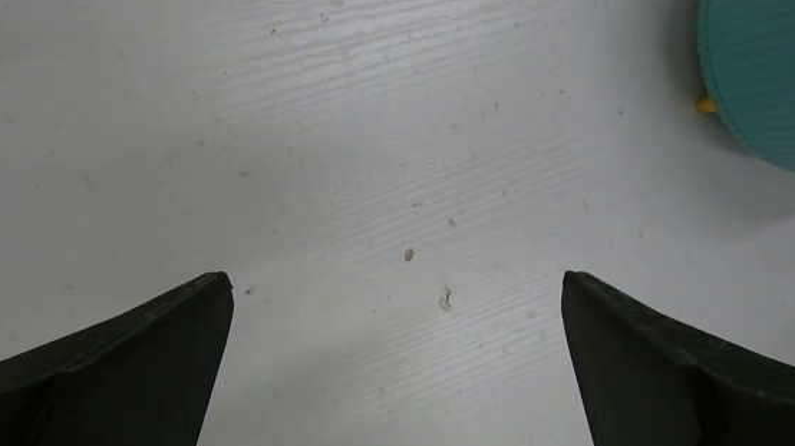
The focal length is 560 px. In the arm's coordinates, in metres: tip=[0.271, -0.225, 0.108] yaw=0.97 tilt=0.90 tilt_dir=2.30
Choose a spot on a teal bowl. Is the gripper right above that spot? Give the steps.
Teal bowl: at (781, 29)
Where the gripper would land: (336, 255)
Error right in the picture ≈ 0.173 m
Error up in the picture ≈ 0.093 m
Picture right, in the arm's axes = (cos(yaw), sin(yaw)) = (cos(0.97), sin(0.97)) = (0.565, 0.825)
Picture up, in the arm's axes = (-sin(yaw), cos(yaw)) = (-0.825, 0.565)
Move = error right × picture right + error up × picture up = 0.173 × (0.565, 0.825) + 0.093 × (-0.825, 0.565) = (0.021, 0.195) m
Target = tip + move = (0.271, -0.225) + (0.021, 0.195) = (0.292, -0.030) m
Length of the move = √(0.021² + 0.195²) = 0.196 m
Lined up (within 0.02 m)? 0.196 ≥ 0.02, so no
